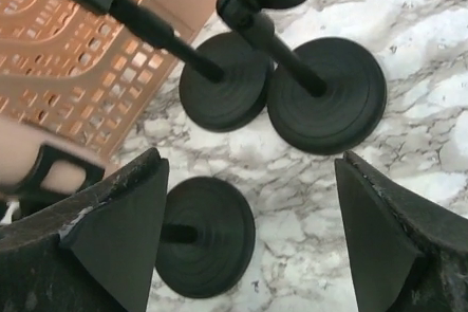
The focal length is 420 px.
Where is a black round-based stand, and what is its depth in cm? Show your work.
Pixel: (207, 239)
Opposite edges: (197, 298), (218, 179)
Apparent size = sqrt((218 - 197)^2 + (298 - 179)^2) = 121 px
Physical size: about 10.8 cm
Depth = focal length * physical size / apparent size = 420 * 10.8 / 121 = 37.5 cm
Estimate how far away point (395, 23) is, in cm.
38.4
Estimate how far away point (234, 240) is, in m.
0.371
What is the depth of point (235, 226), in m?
0.375
